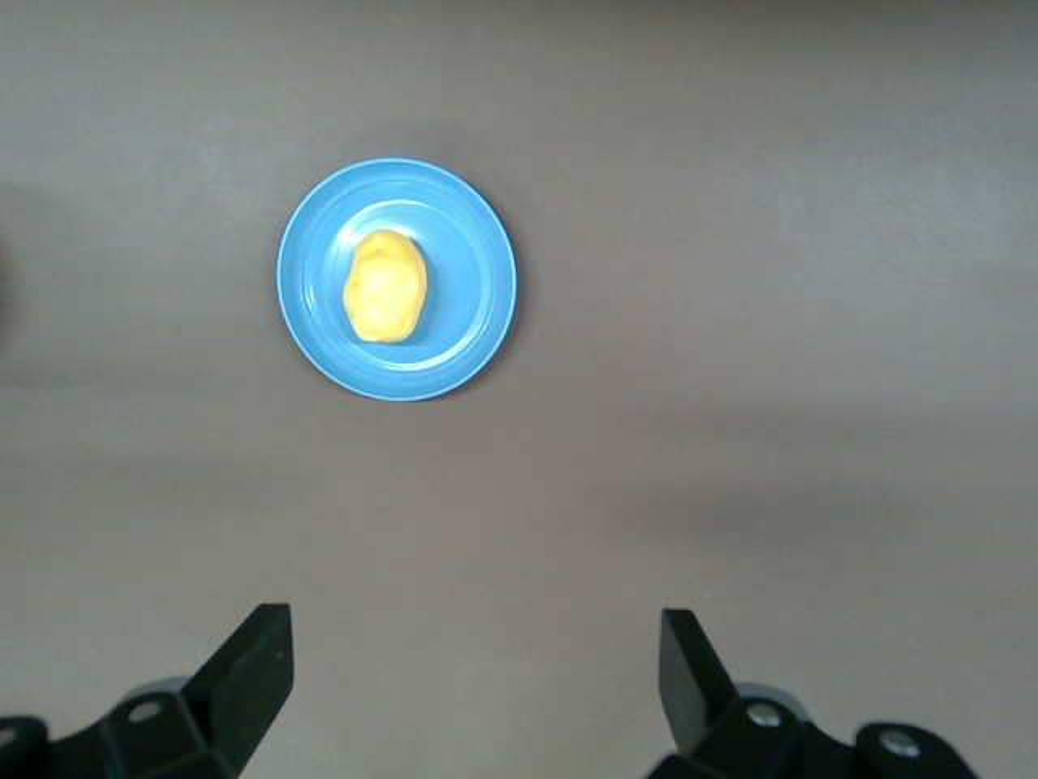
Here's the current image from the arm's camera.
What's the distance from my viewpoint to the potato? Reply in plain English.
Measured from the camera, the potato is 494mm away.
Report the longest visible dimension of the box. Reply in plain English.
This photo doesn't show any box.
